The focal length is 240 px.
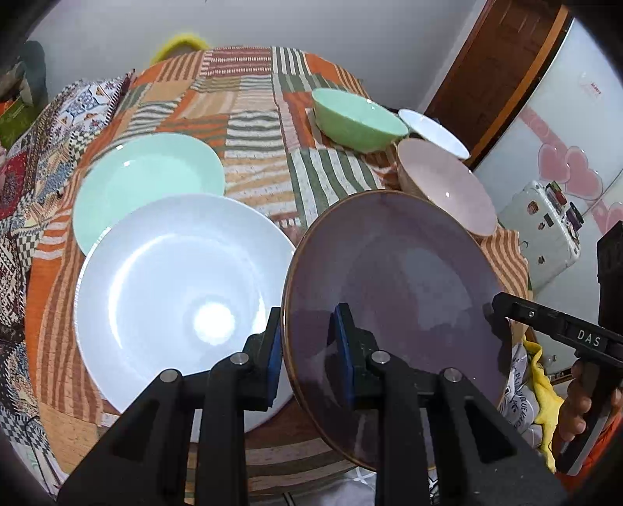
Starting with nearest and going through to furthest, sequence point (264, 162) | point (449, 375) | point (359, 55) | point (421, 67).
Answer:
1. point (449, 375)
2. point (264, 162)
3. point (359, 55)
4. point (421, 67)

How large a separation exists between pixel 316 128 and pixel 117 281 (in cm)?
29.4

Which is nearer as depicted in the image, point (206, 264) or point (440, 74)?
point (206, 264)

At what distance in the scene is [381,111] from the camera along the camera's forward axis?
323mm

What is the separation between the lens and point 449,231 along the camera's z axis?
0.175 meters

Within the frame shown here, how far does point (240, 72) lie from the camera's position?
18.38 inches

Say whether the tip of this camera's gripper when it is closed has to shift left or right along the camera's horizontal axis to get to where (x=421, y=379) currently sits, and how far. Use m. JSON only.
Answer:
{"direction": "right", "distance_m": 0.038}

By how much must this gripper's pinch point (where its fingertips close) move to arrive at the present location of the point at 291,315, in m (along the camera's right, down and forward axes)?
(-0.009, -0.005, -0.022)

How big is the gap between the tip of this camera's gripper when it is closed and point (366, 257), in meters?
0.049

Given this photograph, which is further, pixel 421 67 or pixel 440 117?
pixel 440 117

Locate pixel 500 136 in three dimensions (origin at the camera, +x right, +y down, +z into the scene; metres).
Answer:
(1.046, -0.645, 0.901)

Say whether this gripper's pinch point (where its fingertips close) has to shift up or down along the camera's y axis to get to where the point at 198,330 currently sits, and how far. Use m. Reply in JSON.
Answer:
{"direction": "down", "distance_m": 0.022}

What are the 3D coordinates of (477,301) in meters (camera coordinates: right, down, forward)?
(0.137, 0.041, 0.161)

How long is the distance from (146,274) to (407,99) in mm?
2403

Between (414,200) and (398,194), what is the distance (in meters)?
0.016

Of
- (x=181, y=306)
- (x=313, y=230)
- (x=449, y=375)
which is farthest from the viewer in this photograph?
(x=181, y=306)

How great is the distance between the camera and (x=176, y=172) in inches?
9.05

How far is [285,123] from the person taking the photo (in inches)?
11.96

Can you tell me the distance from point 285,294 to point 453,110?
90.62 inches

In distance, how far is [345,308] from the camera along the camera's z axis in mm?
111

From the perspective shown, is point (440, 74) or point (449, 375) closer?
point (449, 375)

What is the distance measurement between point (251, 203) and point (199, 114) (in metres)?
0.229

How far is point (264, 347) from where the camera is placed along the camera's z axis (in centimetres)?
8.4

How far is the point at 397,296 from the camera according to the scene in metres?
0.147

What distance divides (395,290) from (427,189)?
0.207 meters

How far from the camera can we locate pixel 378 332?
13.2cm

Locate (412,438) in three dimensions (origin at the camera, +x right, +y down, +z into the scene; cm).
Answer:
(2.5, 4.6, 4.2)
